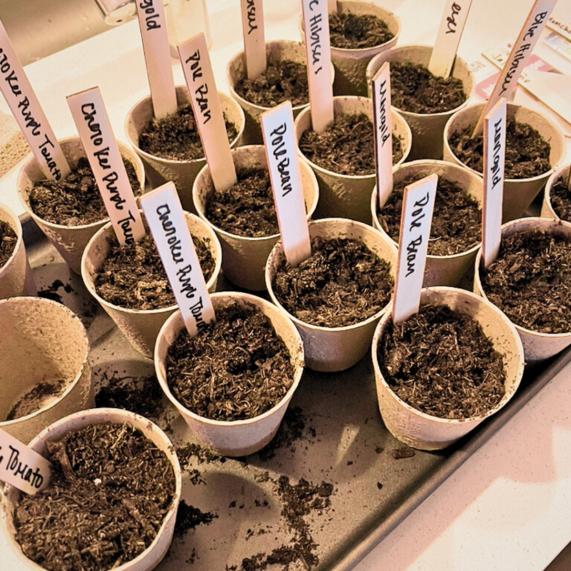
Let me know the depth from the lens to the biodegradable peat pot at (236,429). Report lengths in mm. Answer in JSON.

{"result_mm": 431}

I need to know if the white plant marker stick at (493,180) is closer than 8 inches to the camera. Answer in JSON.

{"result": false}

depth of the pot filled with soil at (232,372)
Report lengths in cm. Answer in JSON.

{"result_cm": 46}

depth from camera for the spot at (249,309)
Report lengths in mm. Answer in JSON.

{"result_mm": 481}

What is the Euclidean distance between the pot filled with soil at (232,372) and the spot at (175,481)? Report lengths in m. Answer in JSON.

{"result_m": 0.07}

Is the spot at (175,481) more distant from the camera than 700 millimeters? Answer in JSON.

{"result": false}

